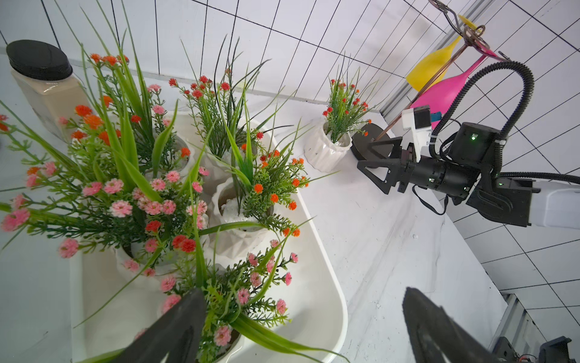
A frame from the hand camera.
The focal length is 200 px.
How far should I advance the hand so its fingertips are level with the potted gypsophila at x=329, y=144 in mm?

350 mm

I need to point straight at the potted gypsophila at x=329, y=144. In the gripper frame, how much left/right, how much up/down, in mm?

right by 64 mm, down by 39 mm

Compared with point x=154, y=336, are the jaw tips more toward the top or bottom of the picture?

top

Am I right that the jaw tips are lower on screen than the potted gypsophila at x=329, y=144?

yes

